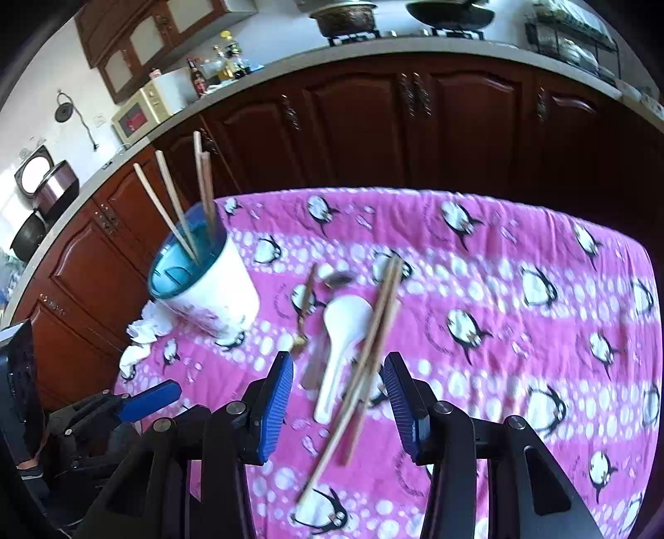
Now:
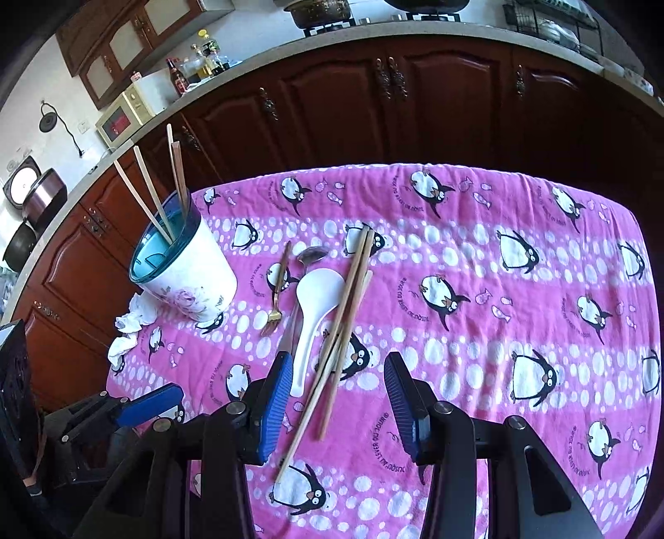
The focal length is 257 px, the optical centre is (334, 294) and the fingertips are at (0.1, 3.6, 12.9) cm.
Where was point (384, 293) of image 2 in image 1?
[412, 324]
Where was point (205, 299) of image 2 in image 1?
[227, 318]
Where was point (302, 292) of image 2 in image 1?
[330, 318]
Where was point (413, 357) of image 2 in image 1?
[438, 390]
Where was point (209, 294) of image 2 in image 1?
[232, 314]
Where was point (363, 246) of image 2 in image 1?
[391, 275]
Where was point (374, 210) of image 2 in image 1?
[403, 237]
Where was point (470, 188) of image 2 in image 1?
[498, 223]
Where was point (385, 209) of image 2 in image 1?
[414, 237]
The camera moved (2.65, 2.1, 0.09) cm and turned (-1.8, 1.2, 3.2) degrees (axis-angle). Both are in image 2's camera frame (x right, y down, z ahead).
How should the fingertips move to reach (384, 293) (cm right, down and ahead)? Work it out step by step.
Match in image 1: (412, 324)
Lens distortion: too large to triangulate
Depth by eye ≈ 26.6 cm
Right of the camera = (x - centre x) · depth / focal length = (384 - 334) · 26.6 / 257 = 5.2 cm
Down from the camera = (y - centre y) · depth / focal length = (293 - 294) · 26.6 / 257 = -0.1 cm
From the fingertips = (right, down, depth) - fingertips = (5.2, -0.1, 26.6) - (0.1, 3.6, 12.9) = (5.1, -3.7, 13.7) cm
Between the fingers? no
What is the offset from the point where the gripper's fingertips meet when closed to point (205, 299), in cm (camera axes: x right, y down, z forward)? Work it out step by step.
Match in image 1: (227, 318)
Lens distortion: too large to triangulate
Depth by eye ≈ 28.5 cm
Right of the camera ≈ -15.8 cm
Down from the camera ≈ 0.6 cm
From the fingertips = (right, down, depth) - fingertips = (-15.8, 0.6, 28.5) - (0.1, 3.6, 12.9) = (-15.9, -3.0, 15.6) cm
Between the fingers? no
